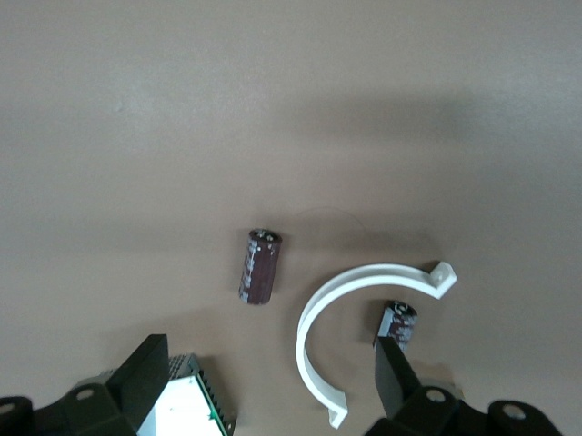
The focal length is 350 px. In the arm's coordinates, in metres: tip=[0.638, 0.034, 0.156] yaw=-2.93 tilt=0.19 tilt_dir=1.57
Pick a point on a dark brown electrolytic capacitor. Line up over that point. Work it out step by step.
Dark brown electrolytic capacitor: at (264, 247)
Going straight down, the gripper lands at: (289, 242)
Offset right in the picture ≈ -0.020 m
Offset up in the picture ≈ 0.004 m
Picture right, in the arm's axes = (cos(yaw), sin(yaw)) = (cos(-2.93), sin(-2.93)) = (-0.978, -0.210)
Picture up, in the arm's axes = (-sin(yaw), cos(yaw)) = (0.210, -0.978)
Move = offset right * picture right + offset up * picture up = -0.020 * (-0.978, -0.210) + 0.004 * (0.210, -0.978) = (0.020, 0.000) m
Target = tip + move = (0.638, 0.034) + (0.020, 0.000) = (0.658, 0.034) m
Distance to move = sqrt(0.020^2 + 0.000^2) = 0.02000 m
Lined up before the move (within 0.02 m)? 0.02000 >= 0.02, so no
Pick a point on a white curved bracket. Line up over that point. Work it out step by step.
White curved bracket: at (435, 283)
Going straight down, the gripper lands at: (289, 242)
Offset right in the picture ≈ 0.128 m
Offset up in the picture ≈ -0.035 m
Picture right, in the arm's axes = (cos(yaw), sin(yaw)) = (cos(-2.93), sin(-2.93)) = (-0.978, -0.210)
Picture up, in the arm's axes = (-sin(yaw), cos(yaw)) = (0.210, -0.978)
Move = offset right * picture right + offset up * picture up = 0.128 * (-0.978, -0.210) + (-0.035) * (0.210, -0.978) = (-0.133, 0.007) m
Target = tip + move = (0.638, 0.034) + (-0.133, 0.007) = (0.505, 0.041) m
Distance to move = sqrt((-0.133)^2 + 0.007^2) = 0.133 m
Lined up before the move (within 0.02 m)? 0.133 >= 0.02, so no
